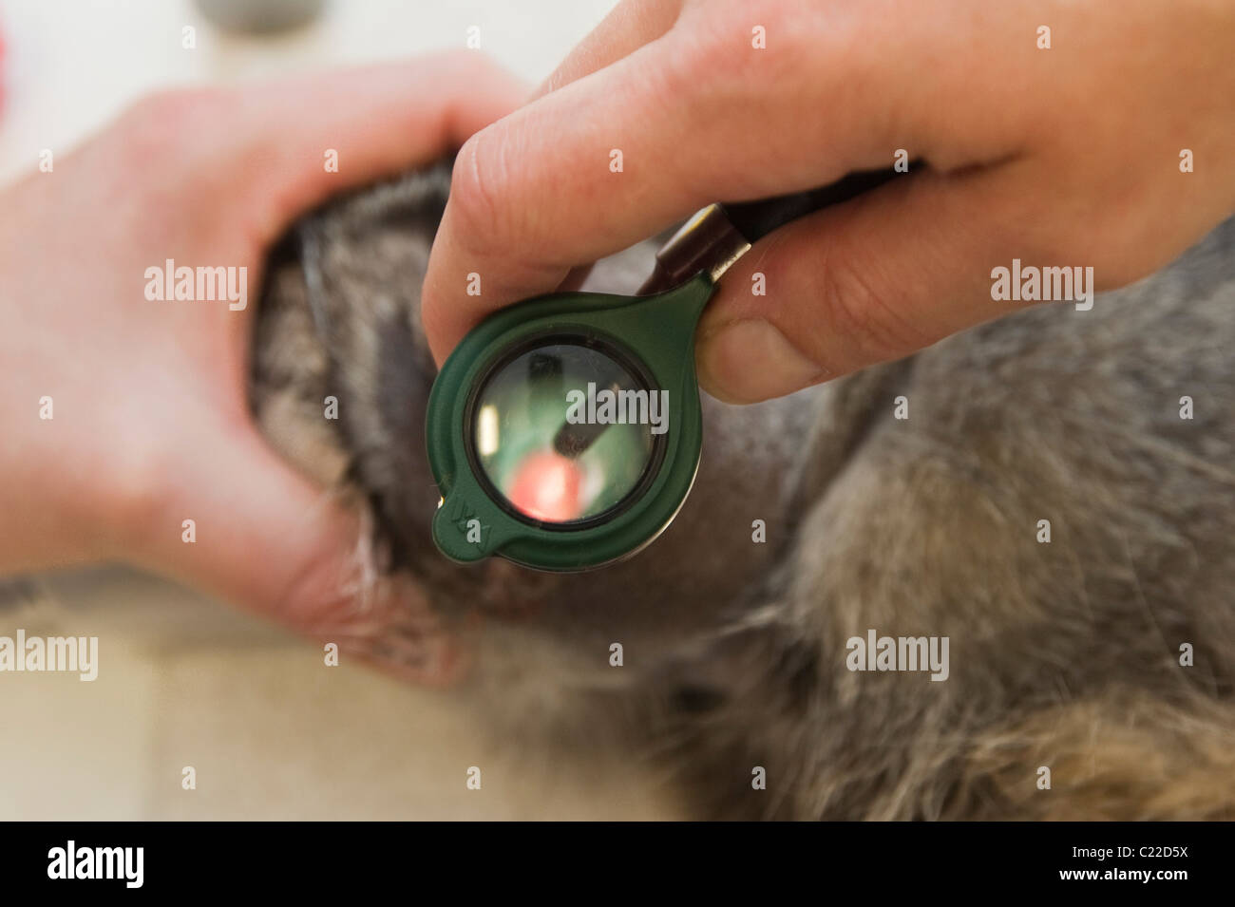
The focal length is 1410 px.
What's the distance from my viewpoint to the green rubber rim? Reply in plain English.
Looks like 20.4 centimetres.

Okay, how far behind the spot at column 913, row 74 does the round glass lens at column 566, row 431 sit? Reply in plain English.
That's about 3.0 centimetres.

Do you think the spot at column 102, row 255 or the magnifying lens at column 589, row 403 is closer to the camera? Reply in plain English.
I'd say the magnifying lens at column 589, row 403.

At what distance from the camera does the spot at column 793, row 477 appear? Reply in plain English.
28.6 centimetres or so.

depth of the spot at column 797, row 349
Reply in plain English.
Around 21.5 centimetres.

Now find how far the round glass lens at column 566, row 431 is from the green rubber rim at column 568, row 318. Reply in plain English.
Straight line: 1.7 centimetres.

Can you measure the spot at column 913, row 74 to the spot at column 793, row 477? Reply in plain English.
Close to 11.9 centimetres.

